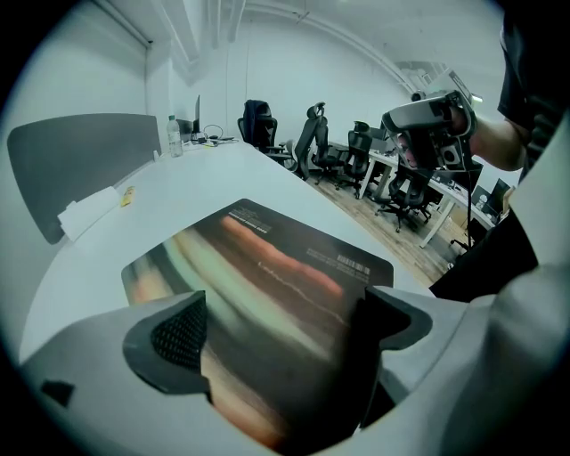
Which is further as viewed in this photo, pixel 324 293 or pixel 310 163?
pixel 310 163

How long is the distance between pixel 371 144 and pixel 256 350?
2988 mm

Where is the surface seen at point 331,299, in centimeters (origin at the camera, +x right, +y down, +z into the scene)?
(3.9, 6.4, 10.5)

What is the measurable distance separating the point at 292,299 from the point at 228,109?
2.487m

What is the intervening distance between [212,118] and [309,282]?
2452 mm

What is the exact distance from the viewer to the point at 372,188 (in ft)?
8.441

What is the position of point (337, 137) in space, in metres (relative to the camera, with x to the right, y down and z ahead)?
(1.074, -1.914, 2.498)

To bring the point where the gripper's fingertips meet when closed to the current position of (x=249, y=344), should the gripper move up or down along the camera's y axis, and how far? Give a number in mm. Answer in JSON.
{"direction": "down", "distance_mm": 28}

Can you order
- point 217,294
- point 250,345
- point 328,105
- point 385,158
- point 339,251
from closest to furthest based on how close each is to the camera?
point 250,345 < point 217,294 < point 339,251 < point 385,158 < point 328,105

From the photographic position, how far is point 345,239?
170 millimetres

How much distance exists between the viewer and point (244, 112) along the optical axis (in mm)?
1238

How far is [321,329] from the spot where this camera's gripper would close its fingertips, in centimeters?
3.9

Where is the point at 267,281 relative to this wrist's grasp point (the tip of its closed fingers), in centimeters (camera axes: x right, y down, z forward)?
(-2.5, -0.4, 0.4)

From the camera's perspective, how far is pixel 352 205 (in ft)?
6.321

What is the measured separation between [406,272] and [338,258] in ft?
0.315

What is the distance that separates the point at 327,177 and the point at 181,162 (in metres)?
2.788

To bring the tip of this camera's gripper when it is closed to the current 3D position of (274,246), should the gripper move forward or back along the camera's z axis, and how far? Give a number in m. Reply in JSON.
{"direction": "forward", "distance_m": 0.038}

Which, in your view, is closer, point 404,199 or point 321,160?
point 404,199

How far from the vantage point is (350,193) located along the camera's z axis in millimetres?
2264

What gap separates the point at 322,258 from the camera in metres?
0.141

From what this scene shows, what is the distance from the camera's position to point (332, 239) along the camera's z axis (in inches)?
6.54

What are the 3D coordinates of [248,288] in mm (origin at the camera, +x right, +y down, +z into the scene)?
(-33, 53, 107)

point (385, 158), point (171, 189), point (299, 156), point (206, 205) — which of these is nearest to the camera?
point (206, 205)

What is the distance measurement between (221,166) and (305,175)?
1.103 m

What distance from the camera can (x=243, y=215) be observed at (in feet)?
0.611

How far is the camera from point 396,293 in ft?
0.287

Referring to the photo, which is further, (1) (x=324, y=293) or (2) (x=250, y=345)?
(1) (x=324, y=293)
